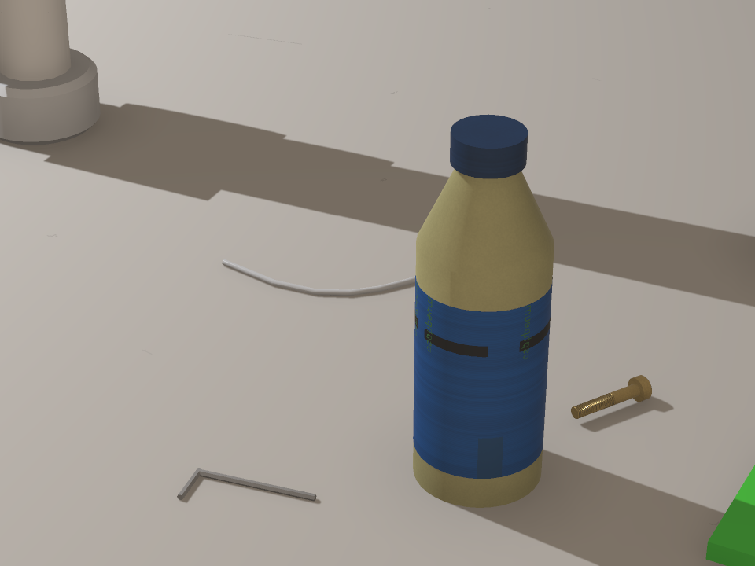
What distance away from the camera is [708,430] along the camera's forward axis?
0.84 m

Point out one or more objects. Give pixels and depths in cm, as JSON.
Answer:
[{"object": "bottle", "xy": [482, 323], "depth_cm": 74.8}, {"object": "bolt", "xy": [633, 390], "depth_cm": 85.6}]

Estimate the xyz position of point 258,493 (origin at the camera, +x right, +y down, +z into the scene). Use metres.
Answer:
(-0.050, 0.089, 0.802)

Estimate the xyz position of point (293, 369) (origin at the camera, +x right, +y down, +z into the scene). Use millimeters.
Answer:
(-39, 40, 885)

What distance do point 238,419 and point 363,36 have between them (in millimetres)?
434

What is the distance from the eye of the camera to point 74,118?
108.3cm

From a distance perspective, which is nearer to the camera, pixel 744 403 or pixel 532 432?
pixel 532 432

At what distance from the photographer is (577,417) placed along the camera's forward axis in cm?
84.3

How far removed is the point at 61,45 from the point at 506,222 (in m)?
0.42

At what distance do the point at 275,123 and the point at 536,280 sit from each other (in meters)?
0.39

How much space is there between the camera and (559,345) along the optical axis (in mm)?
903

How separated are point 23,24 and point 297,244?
21.1 centimetres

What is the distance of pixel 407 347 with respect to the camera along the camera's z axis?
2.957ft

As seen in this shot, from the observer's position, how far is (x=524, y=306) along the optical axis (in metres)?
0.75

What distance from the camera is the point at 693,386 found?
87.3 centimetres

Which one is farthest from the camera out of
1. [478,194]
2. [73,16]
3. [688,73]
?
[73,16]

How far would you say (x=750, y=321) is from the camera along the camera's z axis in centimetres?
92.2

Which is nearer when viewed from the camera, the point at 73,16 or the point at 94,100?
the point at 94,100
